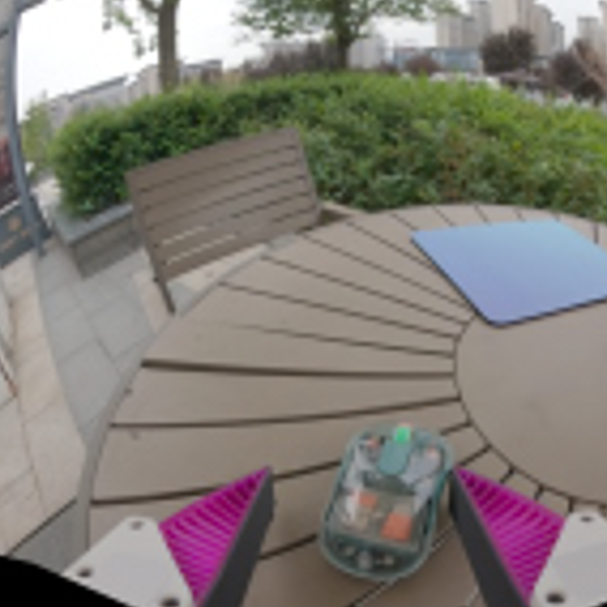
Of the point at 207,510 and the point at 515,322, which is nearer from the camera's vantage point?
the point at 207,510

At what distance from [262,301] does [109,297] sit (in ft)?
7.438

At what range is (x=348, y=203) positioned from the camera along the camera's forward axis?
2370 mm

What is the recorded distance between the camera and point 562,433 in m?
0.193

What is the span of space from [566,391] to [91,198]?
131.72 inches

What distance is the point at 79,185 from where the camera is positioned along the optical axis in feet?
8.460

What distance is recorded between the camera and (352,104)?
272.2 centimetres

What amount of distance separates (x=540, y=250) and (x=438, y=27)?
6.386m

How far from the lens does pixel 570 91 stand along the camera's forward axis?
3.287m

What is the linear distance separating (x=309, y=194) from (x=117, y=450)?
86.4cm

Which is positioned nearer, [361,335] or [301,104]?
[361,335]

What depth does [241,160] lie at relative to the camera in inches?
35.54

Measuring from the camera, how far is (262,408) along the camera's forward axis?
263mm

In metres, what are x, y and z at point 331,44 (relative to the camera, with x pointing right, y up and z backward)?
(0.253, 4.243, -5.020)

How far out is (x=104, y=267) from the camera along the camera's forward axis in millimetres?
2679

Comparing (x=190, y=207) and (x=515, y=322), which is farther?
(x=190, y=207)

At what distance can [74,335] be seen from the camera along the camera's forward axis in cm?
194.4

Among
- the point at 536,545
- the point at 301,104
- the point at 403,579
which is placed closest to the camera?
the point at 536,545

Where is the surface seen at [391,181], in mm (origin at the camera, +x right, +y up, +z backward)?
(498, 733, -2103)

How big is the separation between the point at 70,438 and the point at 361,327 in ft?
4.965

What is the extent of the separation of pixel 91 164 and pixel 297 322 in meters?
3.064

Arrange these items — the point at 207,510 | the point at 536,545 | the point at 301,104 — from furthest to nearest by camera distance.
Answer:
the point at 301,104 → the point at 207,510 → the point at 536,545

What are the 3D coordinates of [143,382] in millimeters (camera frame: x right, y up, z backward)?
(-145, -66, -306)
